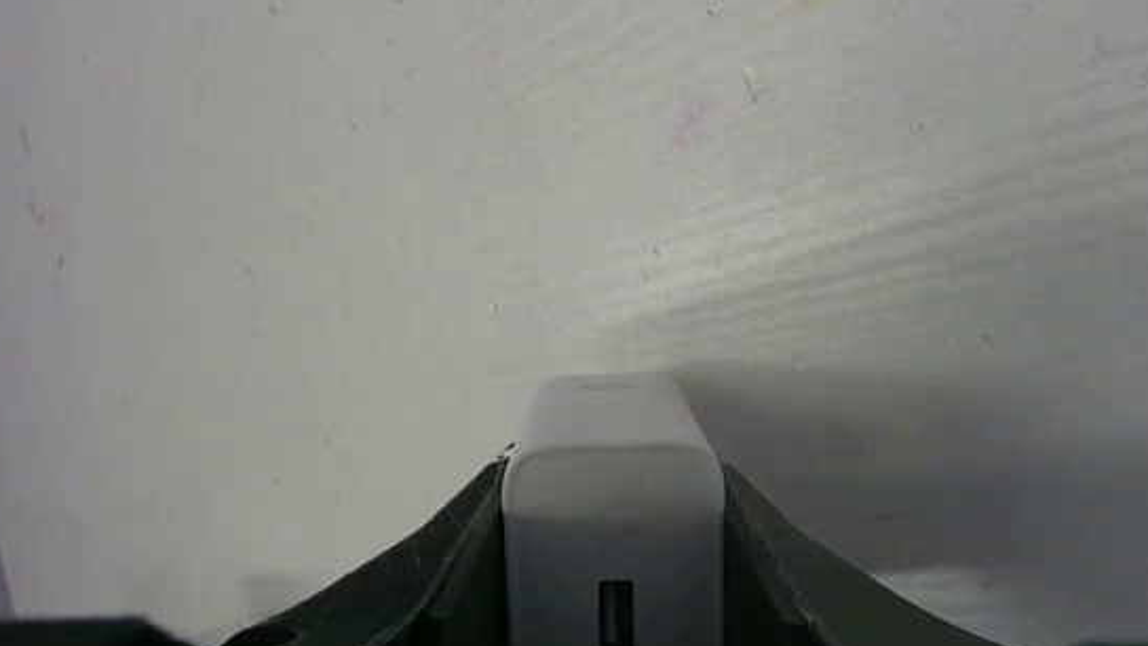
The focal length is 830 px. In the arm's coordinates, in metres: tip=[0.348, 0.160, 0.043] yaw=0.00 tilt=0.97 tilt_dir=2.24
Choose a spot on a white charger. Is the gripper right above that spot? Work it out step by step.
White charger: pixel (613, 482)
Going straight down, the gripper lands at: (719, 451)
Error right in the image ≈ 0.023 m (measured in the arm's xy plane; from this camera angle, the point appears left of the landing spot)
Error up in the image ≈ 0.010 m (measured in the arm's xy plane; from this camera angle, the point appears below the landing spot)
Image right, in the arm's axes = (cos(yaw), sin(yaw)) = (cos(0.00), sin(0.00)) = (1.000, 0.000)
Image up, in the arm's axes = (-sin(yaw), cos(yaw)) = (0.000, 1.000)
Move = error right × image right + error up × image up = 0.023 × (1.000, 0.000) + 0.010 × (0.000, 1.000) = (0.023, 0.010) m
New position = tip + move = (0.348, 0.160) + (0.023, 0.010) = (0.371, 0.170) m
Distance to move = √(0.023² + 0.010²) = 0.025 m
Lined up (within 0.02 m)? 0.025 ≥ 0.02, so no
